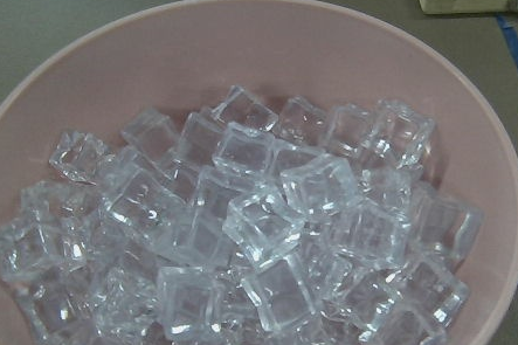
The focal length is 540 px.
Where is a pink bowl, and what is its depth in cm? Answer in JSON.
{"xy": [171, 56], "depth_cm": 26.0}
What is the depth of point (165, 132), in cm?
25.4
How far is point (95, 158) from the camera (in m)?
0.24
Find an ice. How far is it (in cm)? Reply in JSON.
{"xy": [319, 187], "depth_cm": 22.6}
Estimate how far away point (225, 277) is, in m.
0.22
